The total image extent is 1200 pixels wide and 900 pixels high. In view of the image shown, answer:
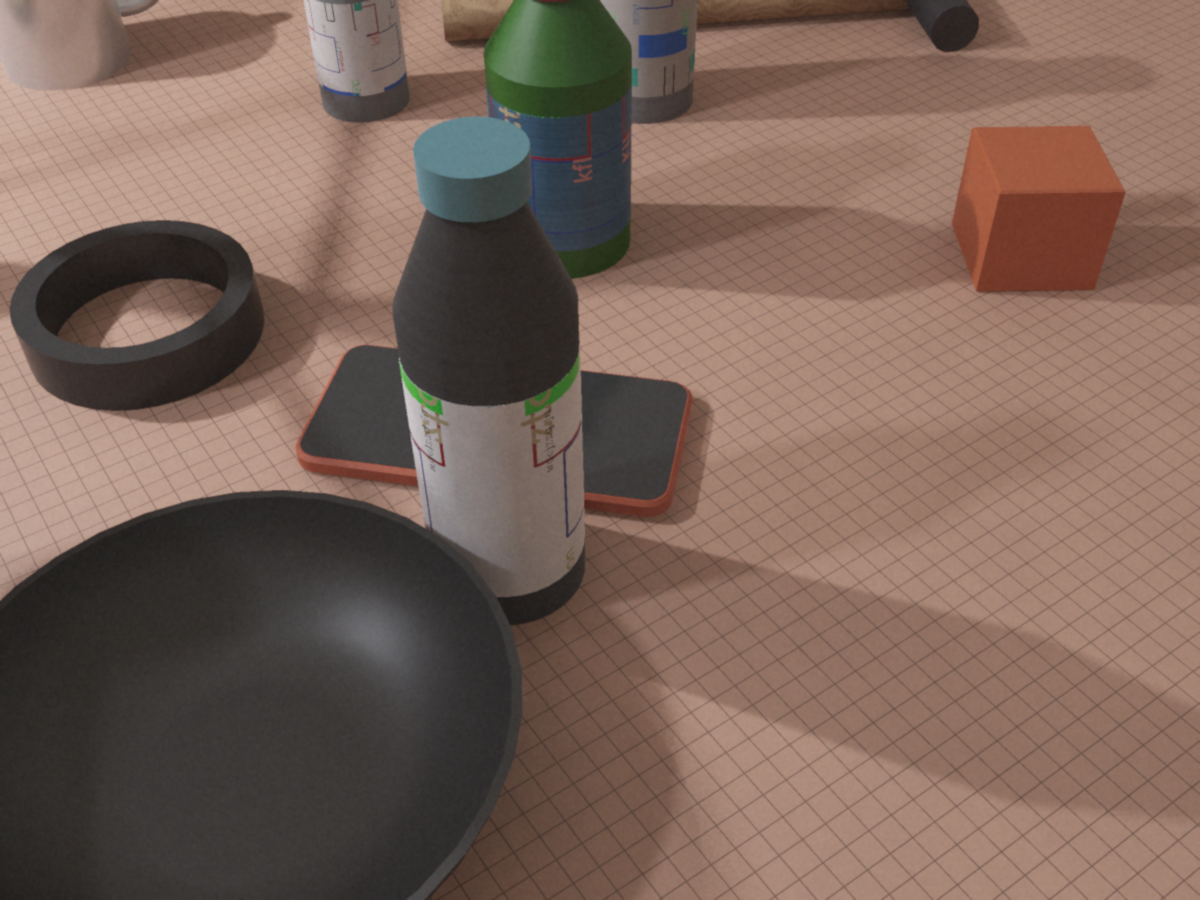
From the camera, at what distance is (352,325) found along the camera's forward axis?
1.780 feet

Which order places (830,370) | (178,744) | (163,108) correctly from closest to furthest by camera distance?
1. (178,744)
2. (830,370)
3. (163,108)

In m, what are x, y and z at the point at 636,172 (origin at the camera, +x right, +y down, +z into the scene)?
(0.018, -0.134, 0.625)

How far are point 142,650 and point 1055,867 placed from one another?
282 mm

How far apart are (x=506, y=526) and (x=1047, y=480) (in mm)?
209

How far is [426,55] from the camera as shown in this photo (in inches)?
28.01

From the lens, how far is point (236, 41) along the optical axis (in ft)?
2.379

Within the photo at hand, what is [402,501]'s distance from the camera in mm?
469

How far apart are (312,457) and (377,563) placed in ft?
0.254

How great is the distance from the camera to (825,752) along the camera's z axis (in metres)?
0.392

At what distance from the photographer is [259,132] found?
2.148 ft

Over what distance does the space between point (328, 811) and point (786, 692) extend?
144mm

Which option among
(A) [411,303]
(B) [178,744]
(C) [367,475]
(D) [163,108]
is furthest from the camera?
(D) [163,108]

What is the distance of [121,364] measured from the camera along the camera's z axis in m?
0.490

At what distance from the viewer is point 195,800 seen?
378 millimetres

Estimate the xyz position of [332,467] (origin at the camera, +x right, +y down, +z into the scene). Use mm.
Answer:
(-98, 6, 474)

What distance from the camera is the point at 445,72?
2.288 feet

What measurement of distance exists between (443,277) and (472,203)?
0.024 m

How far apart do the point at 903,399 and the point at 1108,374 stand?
85 mm

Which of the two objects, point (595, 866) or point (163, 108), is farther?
point (163, 108)

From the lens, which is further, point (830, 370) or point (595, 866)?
point (830, 370)

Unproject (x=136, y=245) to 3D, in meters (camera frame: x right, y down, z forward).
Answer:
(-0.198, -0.088, 0.553)
